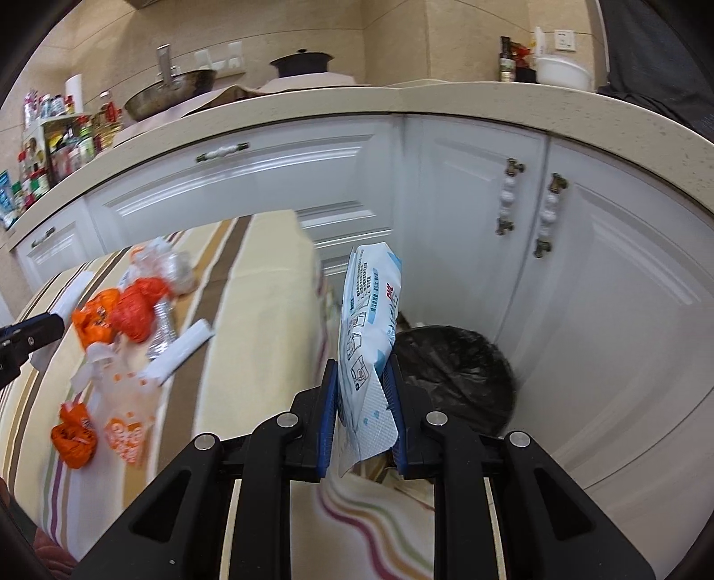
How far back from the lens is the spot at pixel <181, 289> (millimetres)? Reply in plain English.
About 245 mm.
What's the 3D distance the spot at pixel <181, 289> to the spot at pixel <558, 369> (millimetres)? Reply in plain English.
I'd say 510 mm.
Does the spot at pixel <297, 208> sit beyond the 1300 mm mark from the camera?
No.
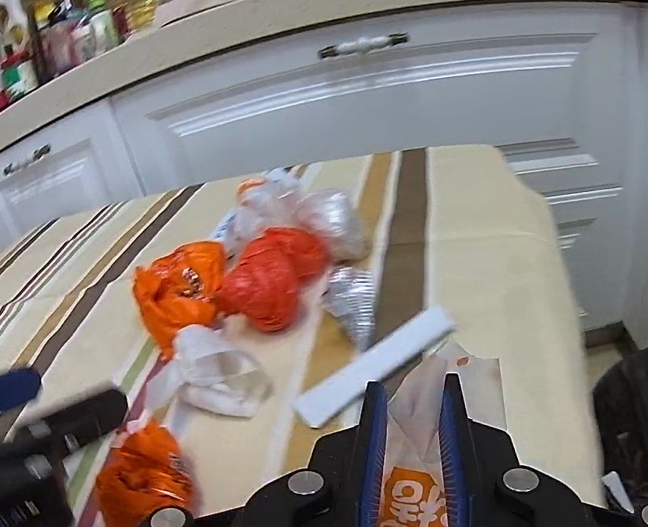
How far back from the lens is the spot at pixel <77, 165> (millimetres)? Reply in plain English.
About 664 mm.
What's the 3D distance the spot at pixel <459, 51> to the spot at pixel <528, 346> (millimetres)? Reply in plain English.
I'd say 489 mm.
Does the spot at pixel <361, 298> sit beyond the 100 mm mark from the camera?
Yes.
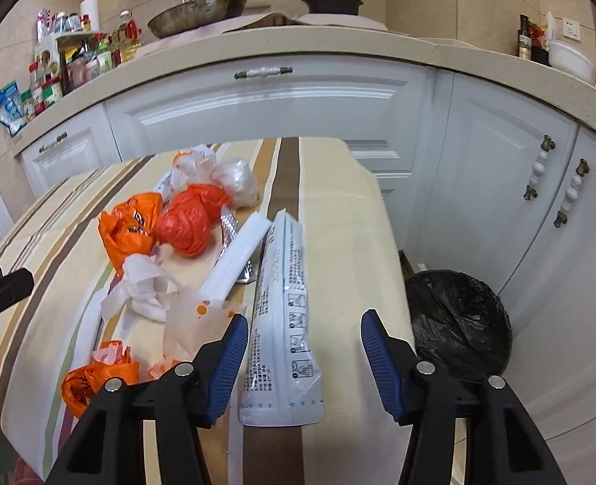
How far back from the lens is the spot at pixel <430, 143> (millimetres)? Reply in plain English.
About 581 mm.
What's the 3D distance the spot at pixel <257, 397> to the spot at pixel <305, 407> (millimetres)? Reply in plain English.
I'd say 24 mm.
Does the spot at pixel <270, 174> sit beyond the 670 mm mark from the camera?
No.
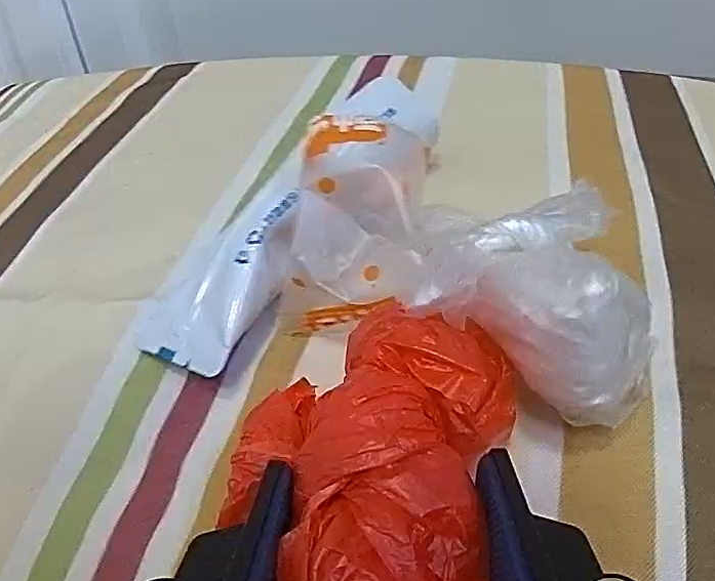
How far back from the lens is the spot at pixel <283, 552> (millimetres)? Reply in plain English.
About 96 mm.
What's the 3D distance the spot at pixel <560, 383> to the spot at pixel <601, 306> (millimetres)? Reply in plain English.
I'd say 20 mm.
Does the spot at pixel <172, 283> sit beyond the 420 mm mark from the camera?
No.
